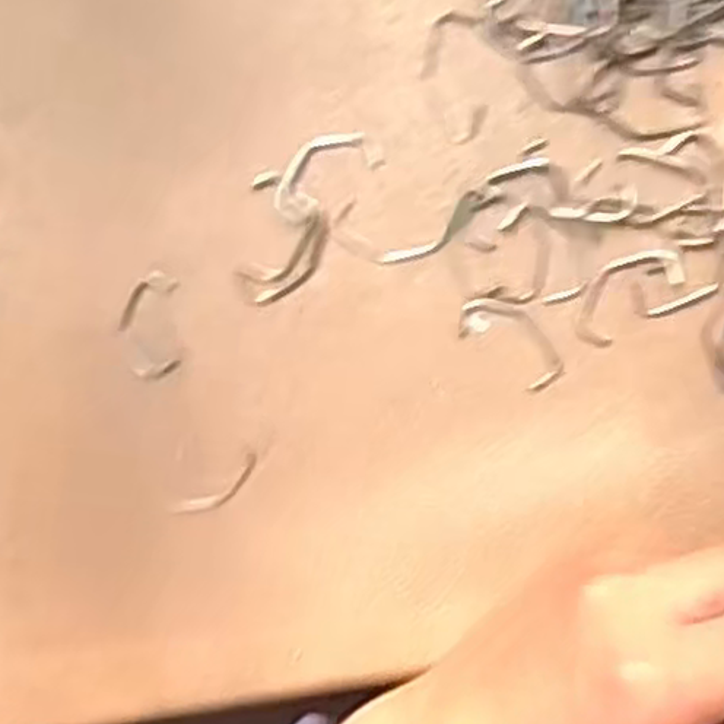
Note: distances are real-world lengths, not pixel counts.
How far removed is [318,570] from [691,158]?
165mm

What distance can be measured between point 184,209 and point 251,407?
2.56 inches

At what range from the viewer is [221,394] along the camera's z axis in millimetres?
322

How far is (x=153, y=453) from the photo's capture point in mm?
326

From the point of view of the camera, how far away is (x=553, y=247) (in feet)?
0.993

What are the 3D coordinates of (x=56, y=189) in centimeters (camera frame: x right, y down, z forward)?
(-9.5, -5.5, 33.4)

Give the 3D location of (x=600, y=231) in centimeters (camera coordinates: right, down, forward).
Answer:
(7.1, -3.9, 29.9)

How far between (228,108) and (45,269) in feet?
0.248

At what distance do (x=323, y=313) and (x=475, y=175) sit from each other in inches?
2.43

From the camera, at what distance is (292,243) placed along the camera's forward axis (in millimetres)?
318

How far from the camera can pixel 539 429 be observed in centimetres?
30.7

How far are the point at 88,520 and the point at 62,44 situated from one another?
0.489 feet

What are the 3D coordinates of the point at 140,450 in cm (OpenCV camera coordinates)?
(-6.6, 2.6, 32.7)

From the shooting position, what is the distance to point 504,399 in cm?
30.8

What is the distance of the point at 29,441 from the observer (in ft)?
1.102

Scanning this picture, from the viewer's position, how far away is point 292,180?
1.040 feet

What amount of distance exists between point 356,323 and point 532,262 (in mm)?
56

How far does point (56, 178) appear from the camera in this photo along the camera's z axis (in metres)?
0.334
